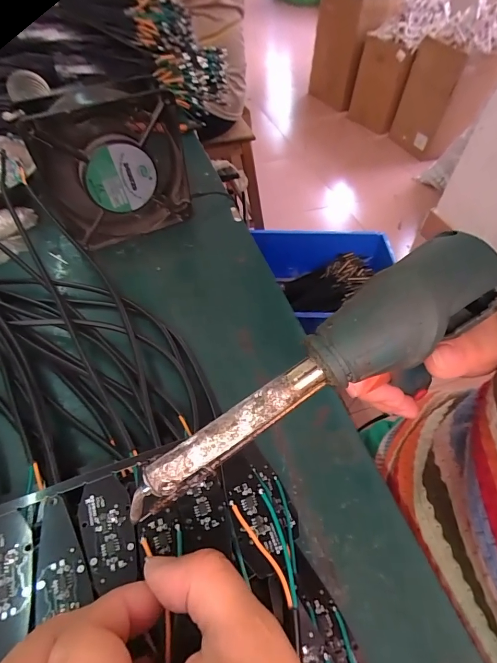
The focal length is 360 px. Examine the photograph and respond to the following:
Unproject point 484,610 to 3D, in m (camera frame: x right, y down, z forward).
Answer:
(0.147, 0.174, 0.222)

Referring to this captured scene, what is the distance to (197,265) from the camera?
1.086 ft

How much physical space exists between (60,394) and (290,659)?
0.682ft

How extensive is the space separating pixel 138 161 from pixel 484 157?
145.4 cm

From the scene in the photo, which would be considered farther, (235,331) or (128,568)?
(235,331)

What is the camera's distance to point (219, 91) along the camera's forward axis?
0.588m

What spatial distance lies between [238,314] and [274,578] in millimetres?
190

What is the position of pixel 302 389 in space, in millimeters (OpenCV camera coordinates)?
(22, 24, 145)

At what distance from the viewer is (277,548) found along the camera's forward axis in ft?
0.540

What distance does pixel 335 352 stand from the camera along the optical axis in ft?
0.460

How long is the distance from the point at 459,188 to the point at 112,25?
136.4 cm

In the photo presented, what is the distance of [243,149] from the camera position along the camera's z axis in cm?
120.7

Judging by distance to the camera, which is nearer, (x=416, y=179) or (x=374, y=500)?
(x=374, y=500)

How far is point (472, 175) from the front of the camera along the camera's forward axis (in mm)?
1336

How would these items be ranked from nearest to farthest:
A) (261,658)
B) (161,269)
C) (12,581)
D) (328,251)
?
(261,658) < (12,581) < (161,269) < (328,251)

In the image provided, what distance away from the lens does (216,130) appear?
111.5 centimetres

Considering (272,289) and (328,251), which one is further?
(328,251)

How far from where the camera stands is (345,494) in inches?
8.32

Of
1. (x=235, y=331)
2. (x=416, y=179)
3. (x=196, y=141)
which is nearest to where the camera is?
(x=235, y=331)

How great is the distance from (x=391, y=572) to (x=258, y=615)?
0.102 metres

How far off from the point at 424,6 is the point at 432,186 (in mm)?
1022

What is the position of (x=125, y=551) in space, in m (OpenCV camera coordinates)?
(-0.055, 0.098, 0.158)

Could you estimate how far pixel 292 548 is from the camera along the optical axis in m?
0.191
